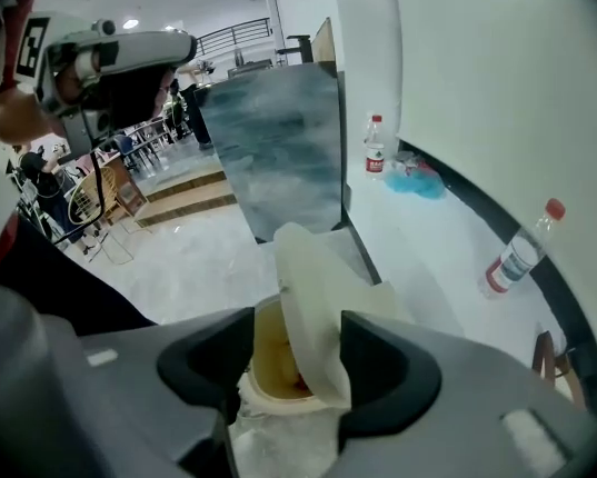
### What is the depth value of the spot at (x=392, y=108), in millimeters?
around 492 millimeters

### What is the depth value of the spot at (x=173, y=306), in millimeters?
around 729 millimeters

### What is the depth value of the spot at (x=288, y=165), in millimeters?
around 657 millimeters

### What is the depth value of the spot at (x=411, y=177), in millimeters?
around 510 millimeters

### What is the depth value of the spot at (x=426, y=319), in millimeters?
around 324 millimeters

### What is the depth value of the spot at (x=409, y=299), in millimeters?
around 398 millimeters

